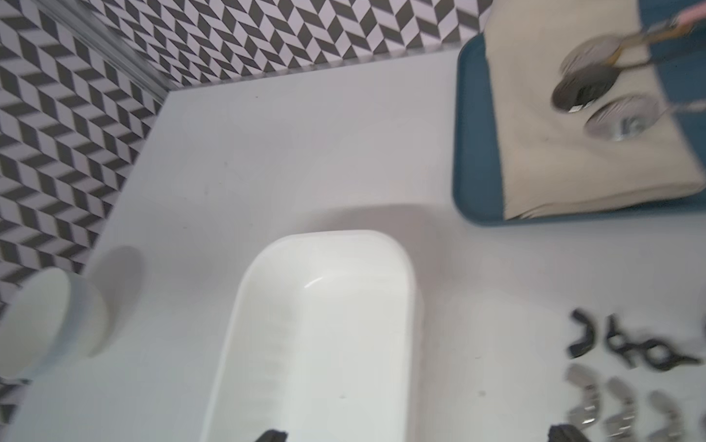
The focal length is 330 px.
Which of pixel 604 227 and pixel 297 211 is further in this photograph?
pixel 297 211

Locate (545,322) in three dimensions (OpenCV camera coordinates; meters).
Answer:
(0.143, 0.070, 0.226)

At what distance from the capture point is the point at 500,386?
0.724 ft

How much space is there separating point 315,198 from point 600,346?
0.944ft

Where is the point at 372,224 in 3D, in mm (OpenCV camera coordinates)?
(21, 4, 326)

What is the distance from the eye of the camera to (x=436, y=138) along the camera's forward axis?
1.102 feet

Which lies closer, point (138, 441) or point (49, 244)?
point (138, 441)

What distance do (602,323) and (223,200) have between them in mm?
415

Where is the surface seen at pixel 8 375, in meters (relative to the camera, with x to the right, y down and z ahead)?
(-0.413, 0.174, 0.420)

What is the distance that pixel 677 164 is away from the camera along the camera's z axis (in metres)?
0.217

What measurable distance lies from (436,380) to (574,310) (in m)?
0.113

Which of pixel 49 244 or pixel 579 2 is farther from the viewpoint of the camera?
pixel 49 244

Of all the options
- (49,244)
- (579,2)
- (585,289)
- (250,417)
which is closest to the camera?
(585,289)

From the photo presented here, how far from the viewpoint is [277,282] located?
1.022 feet

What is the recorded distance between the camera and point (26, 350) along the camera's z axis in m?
0.457

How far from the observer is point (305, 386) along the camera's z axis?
0.941 feet

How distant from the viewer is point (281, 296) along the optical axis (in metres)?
0.312

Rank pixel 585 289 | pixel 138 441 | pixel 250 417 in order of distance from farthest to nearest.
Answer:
pixel 138 441
pixel 250 417
pixel 585 289

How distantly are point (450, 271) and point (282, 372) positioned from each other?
0.560 ft

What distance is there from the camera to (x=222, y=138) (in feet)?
1.600

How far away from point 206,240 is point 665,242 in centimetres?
45.1

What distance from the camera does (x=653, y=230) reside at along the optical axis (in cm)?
22.1

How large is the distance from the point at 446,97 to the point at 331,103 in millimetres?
145
